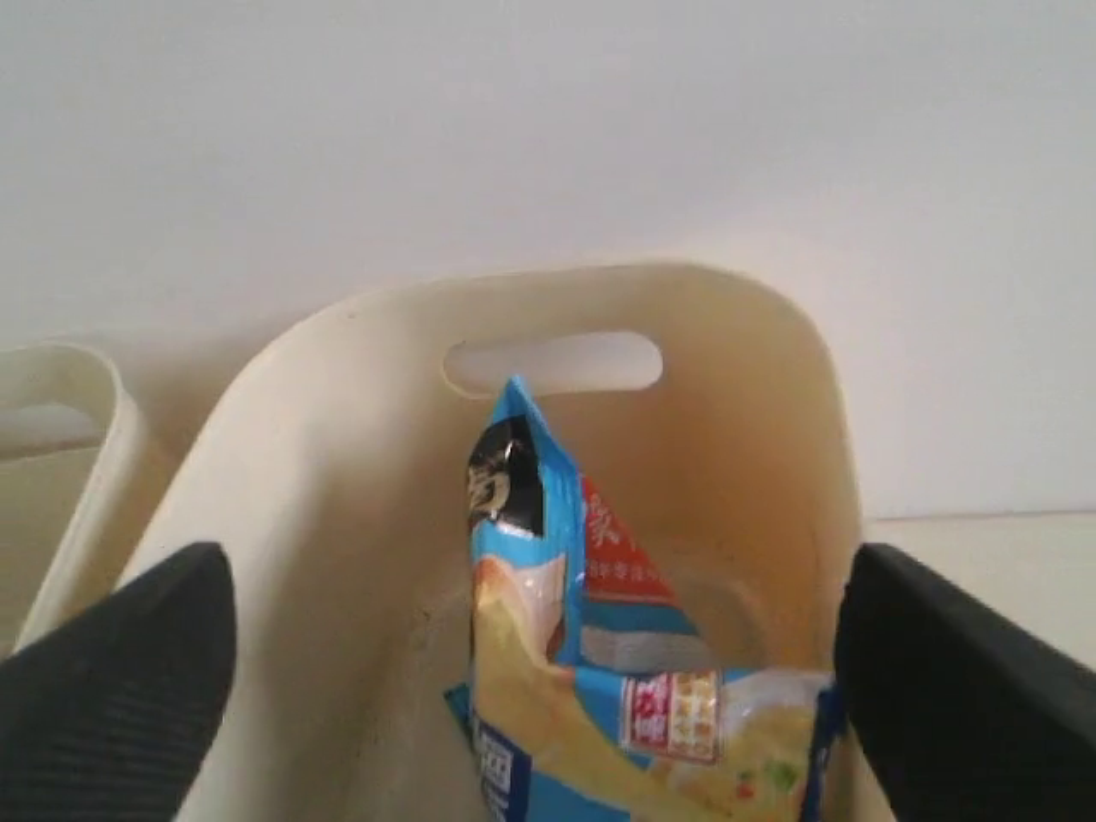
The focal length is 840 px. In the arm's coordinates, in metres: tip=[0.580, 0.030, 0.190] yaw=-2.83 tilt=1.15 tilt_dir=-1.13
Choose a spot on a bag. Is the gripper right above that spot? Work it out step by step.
Bag: at (567, 667)
Going straight down, the gripper lands at: (633, 782)
Error right in the picture: about -0.011 m
Error up in the picture: about 0.020 m
Picture right, in the arm's axes = (cos(yaw), sin(yaw)) = (cos(-2.83), sin(-2.83)) = (-0.952, -0.307)
Picture up, in the arm's axes = (-sin(yaw), cos(yaw)) = (0.307, -0.952)
Move = error right * picture right + error up * picture up = -0.011 * (-0.952, -0.307) + 0.020 * (0.307, -0.952) = (0.017, -0.016) m
Goal = tip + move = (0.580, 0.030) + (0.017, -0.016) = (0.597, 0.014) m
Length of the move = sqrt(0.017^2 + (-0.016)^2) = 0.023 m
Lined up (within 0.02 m)? 0.023 >= 0.02, so no
